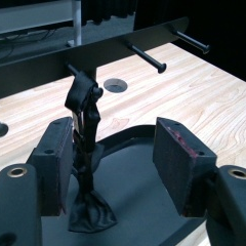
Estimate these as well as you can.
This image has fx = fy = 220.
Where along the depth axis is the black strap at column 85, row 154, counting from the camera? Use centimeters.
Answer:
20.1
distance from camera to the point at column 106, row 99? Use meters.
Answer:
0.425
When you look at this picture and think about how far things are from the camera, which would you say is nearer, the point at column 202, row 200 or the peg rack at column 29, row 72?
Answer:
point at column 202, row 200
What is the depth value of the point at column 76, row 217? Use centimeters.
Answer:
21.6
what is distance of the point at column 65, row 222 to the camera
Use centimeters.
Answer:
25.6
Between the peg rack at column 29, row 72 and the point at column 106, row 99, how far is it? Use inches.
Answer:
11.2
